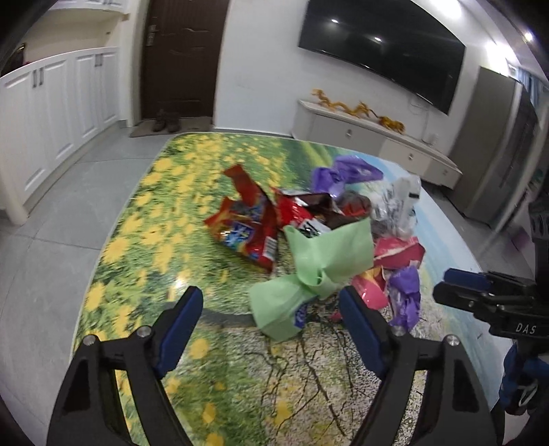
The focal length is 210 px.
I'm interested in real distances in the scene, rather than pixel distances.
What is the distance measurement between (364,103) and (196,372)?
1.850m

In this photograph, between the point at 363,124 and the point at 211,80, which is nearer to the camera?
the point at 363,124

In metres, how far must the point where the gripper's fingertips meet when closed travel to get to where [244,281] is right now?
0.052

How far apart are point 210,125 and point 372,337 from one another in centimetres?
202.3

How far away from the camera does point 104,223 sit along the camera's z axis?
762 mm

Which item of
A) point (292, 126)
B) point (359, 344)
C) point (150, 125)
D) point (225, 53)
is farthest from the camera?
point (150, 125)

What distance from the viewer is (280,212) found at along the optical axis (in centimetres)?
19.4

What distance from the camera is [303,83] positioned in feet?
4.107

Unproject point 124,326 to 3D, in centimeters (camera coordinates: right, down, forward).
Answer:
(-11.6, 7.5, 12.4)

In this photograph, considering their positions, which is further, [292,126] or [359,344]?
[292,126]

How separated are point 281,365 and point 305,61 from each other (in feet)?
5.431

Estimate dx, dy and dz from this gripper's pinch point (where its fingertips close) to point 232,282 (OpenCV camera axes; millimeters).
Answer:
(-34, 8, 44)

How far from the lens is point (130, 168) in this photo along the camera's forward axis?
1.093 metres

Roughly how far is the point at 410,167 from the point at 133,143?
2349 millimetres

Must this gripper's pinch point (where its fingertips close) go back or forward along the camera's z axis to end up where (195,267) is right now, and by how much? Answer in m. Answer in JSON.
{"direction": "forward", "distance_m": 0.048}

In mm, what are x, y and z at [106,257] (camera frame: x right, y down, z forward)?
(-164, 26, 161)

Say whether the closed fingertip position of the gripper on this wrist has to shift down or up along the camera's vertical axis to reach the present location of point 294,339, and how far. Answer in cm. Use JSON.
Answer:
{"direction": "down", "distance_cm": 4.8}

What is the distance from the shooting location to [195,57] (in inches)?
55.73

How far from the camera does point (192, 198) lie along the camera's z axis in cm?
24.3

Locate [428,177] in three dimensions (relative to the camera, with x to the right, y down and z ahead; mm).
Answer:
(1465, -510, 1534)

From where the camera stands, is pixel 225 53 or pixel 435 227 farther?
pixel 225 53

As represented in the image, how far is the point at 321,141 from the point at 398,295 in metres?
1.345

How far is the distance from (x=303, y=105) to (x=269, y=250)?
1.342m

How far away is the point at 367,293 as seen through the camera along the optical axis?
14.9 centimetres

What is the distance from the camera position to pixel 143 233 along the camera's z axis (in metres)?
0.193

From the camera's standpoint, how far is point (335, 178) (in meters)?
0.237

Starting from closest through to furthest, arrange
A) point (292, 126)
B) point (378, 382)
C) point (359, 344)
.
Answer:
point (359, 344)
point (378, 382)
point (292, 126)
